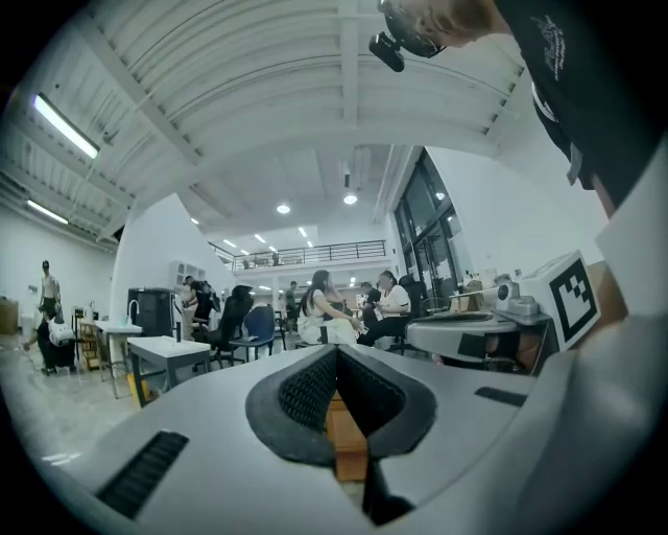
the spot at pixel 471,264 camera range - 2.500m
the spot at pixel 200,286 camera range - 2.612m
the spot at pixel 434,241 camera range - 3.689m
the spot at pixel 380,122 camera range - 1.250m
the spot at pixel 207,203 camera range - 5.037m
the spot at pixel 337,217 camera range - 7.034m
